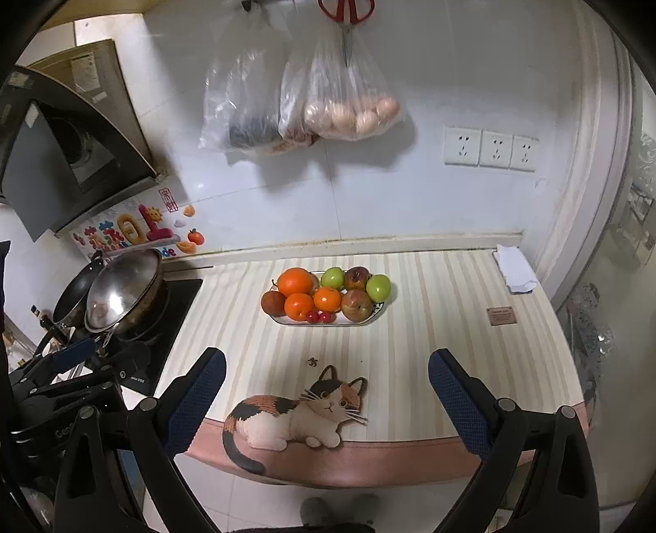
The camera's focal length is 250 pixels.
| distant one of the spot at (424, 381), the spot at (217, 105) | the spot at (424, 381) |
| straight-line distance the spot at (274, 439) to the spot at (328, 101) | 23.6 inches |
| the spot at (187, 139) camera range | 18.7 inches |
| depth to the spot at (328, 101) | 13.7 inches |
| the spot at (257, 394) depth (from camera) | 18.0 inches |
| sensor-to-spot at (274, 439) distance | 15.3 inches |
